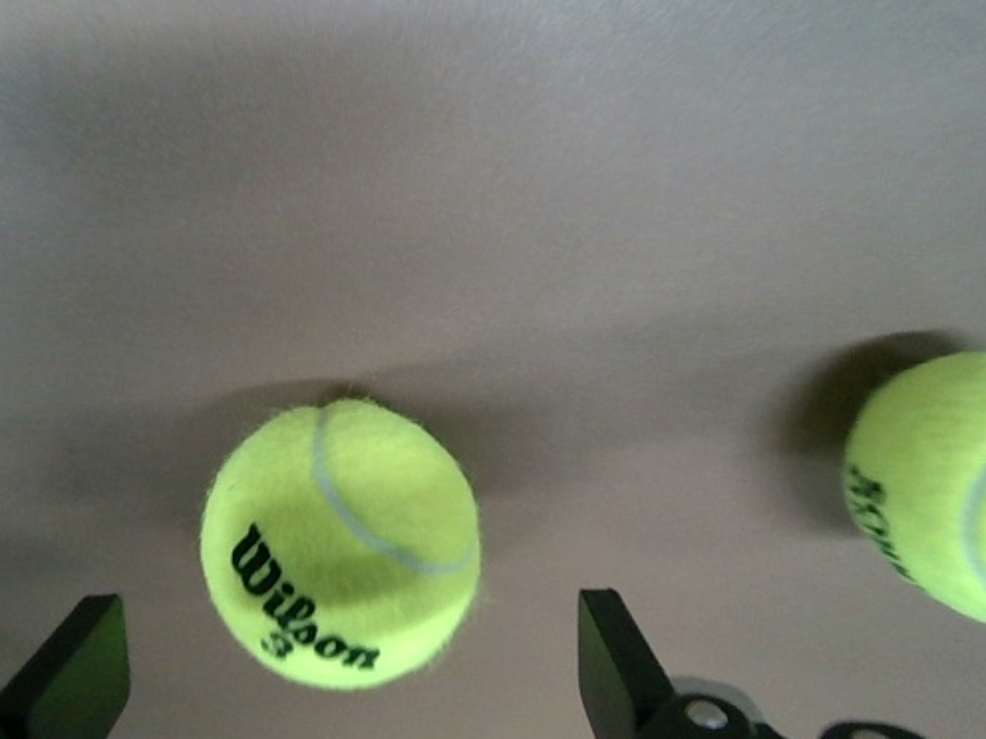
offset from gripper axis to the fuzzy yellow tennis ball (mm):
left 2 / up 14
